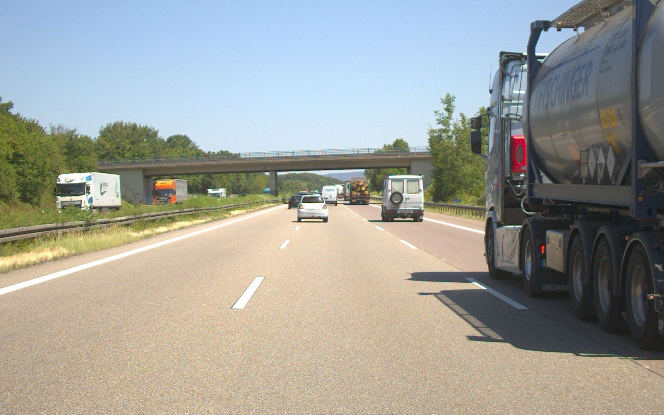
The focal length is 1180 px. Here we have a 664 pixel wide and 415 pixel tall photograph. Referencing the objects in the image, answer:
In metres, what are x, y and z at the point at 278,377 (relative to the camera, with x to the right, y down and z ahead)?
(-0.44, 1.46, 10.03)

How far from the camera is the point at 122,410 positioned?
8.48 m

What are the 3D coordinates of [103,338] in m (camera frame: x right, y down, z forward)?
(-2.42, 1.44, 12.65)

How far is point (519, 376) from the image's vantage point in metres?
10.2

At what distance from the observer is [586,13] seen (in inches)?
612

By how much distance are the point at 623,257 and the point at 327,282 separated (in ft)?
29.5

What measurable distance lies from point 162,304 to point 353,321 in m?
3.41

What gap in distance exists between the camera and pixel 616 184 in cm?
1270

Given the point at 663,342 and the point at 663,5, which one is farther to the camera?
the point at 663,5

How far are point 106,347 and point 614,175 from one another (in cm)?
570

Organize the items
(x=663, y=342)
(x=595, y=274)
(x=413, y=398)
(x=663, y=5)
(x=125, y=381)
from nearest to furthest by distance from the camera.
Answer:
(x=413, y=398), (x=125, y=381), (x=663, y=342), (x=663, y=5), (x=595, y=274)

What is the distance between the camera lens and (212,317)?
14.8 m

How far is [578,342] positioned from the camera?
41.1 feet

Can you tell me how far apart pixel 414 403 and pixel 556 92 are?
8322 millimetres

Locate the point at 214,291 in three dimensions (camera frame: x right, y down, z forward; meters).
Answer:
(-1.85, 1.40, 19.01)

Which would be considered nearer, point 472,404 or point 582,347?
point 472,404

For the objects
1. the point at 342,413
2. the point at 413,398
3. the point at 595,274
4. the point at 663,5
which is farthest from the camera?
the point at 595,274

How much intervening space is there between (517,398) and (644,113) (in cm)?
371

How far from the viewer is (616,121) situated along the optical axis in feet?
41.7

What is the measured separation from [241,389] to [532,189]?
10809 mm

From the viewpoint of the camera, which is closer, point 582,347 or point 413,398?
point 413,398

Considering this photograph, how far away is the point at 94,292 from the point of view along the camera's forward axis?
61.7 feet

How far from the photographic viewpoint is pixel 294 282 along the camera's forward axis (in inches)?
820
